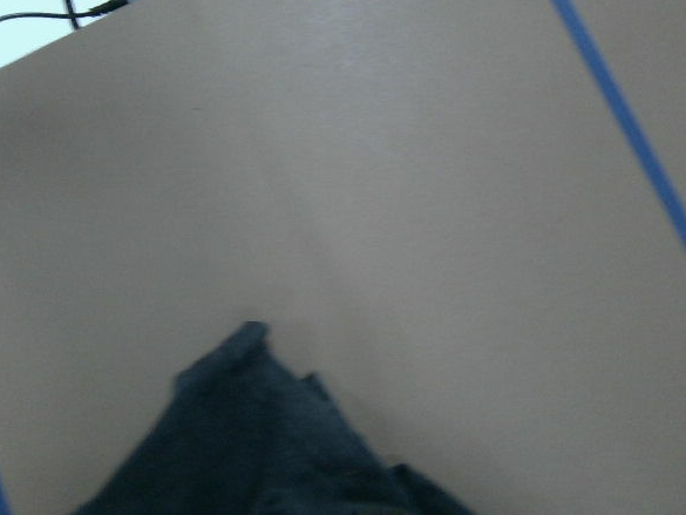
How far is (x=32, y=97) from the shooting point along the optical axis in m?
0.315

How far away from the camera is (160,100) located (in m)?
0.313

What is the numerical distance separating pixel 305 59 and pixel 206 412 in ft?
0.673

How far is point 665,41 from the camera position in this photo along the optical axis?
1.003ft

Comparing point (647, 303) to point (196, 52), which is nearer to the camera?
point (647, 303)

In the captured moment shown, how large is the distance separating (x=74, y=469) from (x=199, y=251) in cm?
13.6

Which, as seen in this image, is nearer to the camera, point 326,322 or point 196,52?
point 326,322

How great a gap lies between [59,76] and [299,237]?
174 millimetres

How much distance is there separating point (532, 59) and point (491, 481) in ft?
0.759

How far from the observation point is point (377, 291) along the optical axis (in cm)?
29.6

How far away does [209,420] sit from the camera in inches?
11.27

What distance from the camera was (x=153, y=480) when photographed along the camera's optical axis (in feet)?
0.922

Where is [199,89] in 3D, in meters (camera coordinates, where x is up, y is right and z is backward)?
(0.098, -0.083, -0.313)

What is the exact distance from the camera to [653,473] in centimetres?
28.2

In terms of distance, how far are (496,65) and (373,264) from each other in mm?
134

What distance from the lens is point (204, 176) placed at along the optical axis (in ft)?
1.010

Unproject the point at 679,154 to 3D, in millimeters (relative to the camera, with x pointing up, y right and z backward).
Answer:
(57, 184, -299)

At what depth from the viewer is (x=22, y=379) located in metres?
0.299

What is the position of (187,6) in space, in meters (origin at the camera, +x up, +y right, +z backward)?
(0.149, -0.093, -0.318)

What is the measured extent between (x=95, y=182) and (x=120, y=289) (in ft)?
0.210
